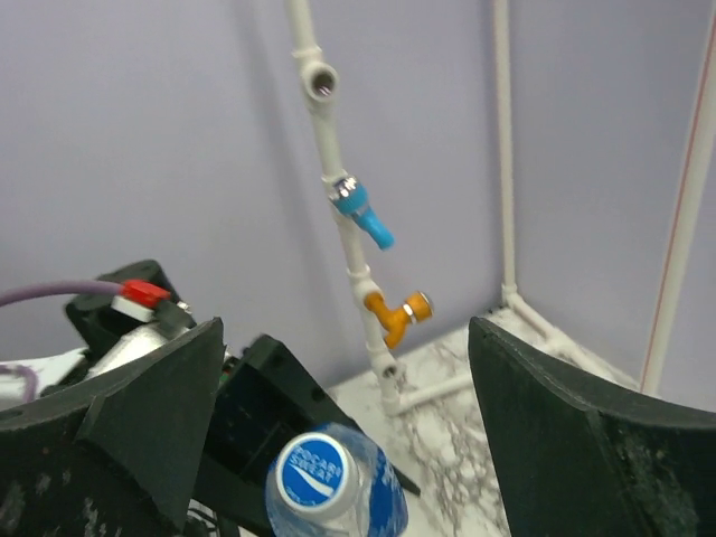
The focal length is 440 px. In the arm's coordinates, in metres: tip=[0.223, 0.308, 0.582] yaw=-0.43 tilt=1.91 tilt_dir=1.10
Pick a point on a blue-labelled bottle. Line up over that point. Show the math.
Blue-labelled bottle: at (331, 481)
Where the gripper would land: (386, 525)
Offset right in the image ≈ -0.015 m
Offset up in the image ≈ -0.015 m (measured parallel to the ground, though from here the point appears above the landing spot)
Image right, in the arm's axes = (cos(yaw), sin(yaw)) = (cos(-0.43), sin(-0.43)) = (0.909, -0.417)
Image up, in the arm's axes = (-sin(yaw), cos(yaw)) = (0.417, 0.909)
Move = offset right · image right + offset up · image up = -0.015 · (0.909, -0.417) + (-0.015) · (0.417, 0.909) = (-0.020, -0.007) m
Goal = tip + move = (0.223, 0.308) + (-0.020, -0.007) = (0.203, 0.301) m
Length of the move = √((-0.020)² + (-0.007)²) = 0.021 m
Lined up before the move (within 0.02 m)? 0.021 ≥ 0.02, so no
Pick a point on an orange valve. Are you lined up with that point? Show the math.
Orange valve: at (416, 308)
Where the gripper would land: (386, 525)
Offset right in the image ≈ 0.040 m
Offset up in the image ≈ 0.356 m
Image right, in the arm's axes = (cos(yaw), sin(yaw)) = (cos(-0.43), sin(-0.43)) = (0.909, -0.417)
Image up, in the arm's axes = (-sin(yaw), cos(yaw)) = (0.417, 0.909)
Move = offset right · image right + offset up · image up = 0.040 · (0.909, -0.417) + 0.356 · (0.417, 0.909) = (0.185, 0.307) m
Goal = tip + move = (0.223, 0.308) + (0.185, 0.307) = (0.408, 0.615) m
Length of the move = √(0.185² + 0.307²) = 0.358 m
Lined up (within 0.02 m)? 0.358 ≥ 0.02, so no
